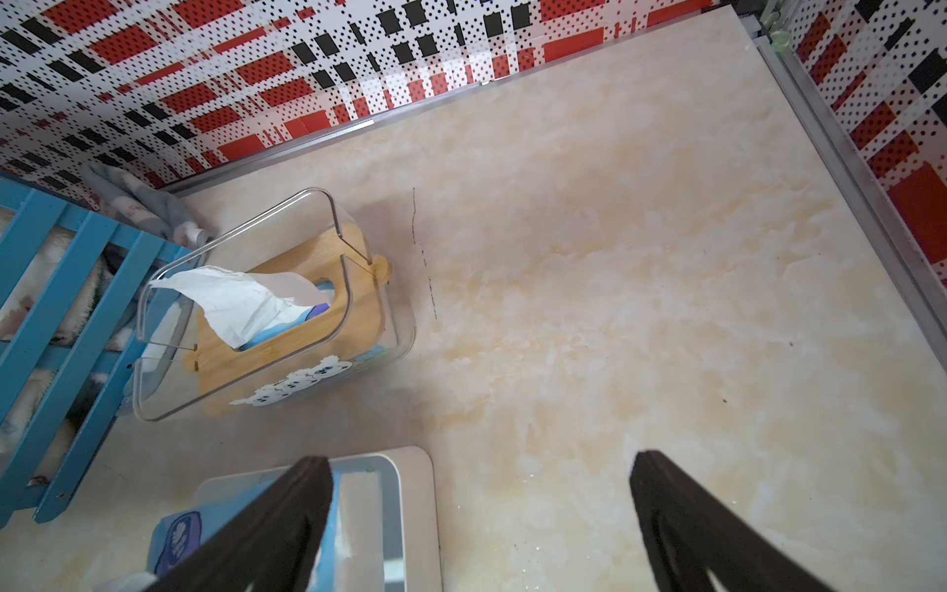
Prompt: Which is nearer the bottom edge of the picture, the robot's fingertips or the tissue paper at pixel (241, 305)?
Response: the robot's fingertips

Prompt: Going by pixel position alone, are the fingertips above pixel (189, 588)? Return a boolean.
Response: true

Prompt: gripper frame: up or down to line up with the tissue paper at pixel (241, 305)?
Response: down

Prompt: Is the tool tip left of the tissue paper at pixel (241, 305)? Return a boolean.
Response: false

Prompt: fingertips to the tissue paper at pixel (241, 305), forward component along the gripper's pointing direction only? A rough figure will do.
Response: ~182 mm

